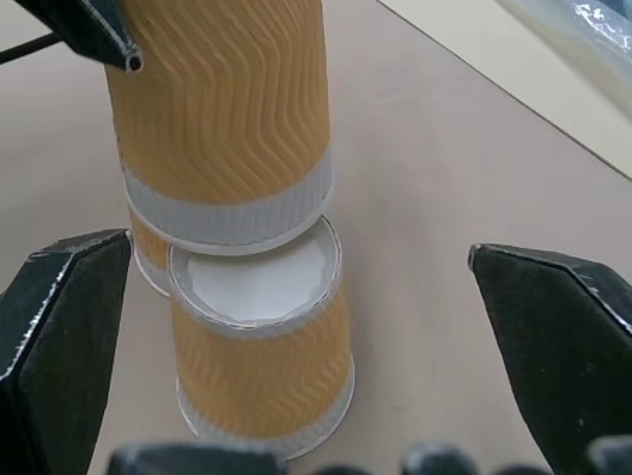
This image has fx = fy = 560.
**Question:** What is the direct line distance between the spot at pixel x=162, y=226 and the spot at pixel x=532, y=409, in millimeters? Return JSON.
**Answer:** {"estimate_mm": 99}

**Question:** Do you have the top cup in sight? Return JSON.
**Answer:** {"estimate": true}

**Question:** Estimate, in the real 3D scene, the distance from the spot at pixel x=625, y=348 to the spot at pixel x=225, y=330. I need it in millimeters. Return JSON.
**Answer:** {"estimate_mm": 104}

